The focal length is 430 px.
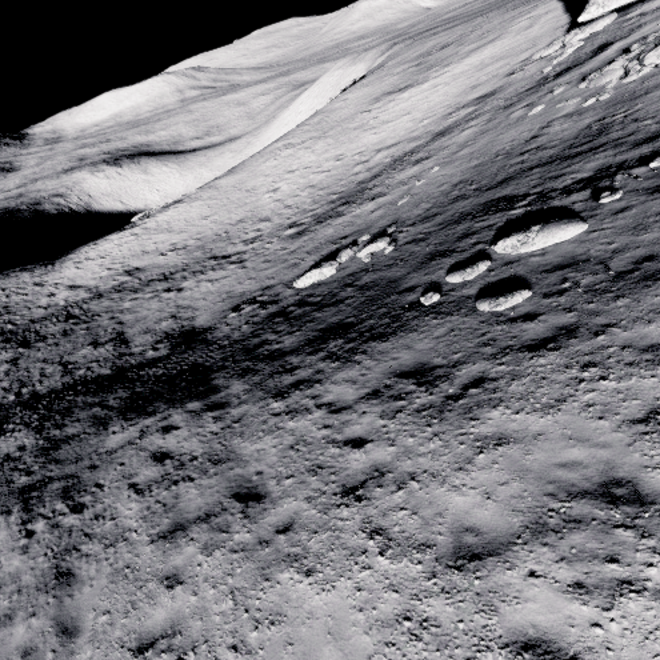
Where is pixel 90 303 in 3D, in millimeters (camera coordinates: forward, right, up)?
(32164, -18931, 2090)

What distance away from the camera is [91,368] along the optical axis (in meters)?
21.0

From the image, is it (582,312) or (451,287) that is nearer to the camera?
(582,312)

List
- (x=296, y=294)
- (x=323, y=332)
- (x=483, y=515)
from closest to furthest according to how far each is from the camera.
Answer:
(x=483, y=515) < (x=323, y=332) < (x=296, y=294)

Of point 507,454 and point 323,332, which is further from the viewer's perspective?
point 323,332

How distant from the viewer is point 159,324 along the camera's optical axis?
23.3 m

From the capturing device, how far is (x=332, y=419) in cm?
903

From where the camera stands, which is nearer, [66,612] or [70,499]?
[66,612]

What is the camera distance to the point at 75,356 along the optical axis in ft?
77.0

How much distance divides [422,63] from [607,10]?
78.8 feet

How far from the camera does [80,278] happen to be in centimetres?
3795

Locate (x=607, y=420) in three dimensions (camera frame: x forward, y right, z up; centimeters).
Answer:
(615, 377, -125)

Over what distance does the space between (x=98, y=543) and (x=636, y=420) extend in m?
10.6

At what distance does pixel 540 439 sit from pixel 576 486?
85 cm

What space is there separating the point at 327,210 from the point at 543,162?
14.5 meters

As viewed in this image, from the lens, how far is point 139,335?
22959 mm

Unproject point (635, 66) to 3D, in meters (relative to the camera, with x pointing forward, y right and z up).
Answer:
(17.46, 11.60, 10.11)

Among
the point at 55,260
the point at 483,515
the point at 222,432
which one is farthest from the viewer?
the point at 55,260

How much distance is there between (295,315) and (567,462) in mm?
10782

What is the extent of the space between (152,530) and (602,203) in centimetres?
1323

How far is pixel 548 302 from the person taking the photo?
29.2 ft

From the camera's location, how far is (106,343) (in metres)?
23.8

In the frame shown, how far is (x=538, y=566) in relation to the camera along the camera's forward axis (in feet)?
16.7
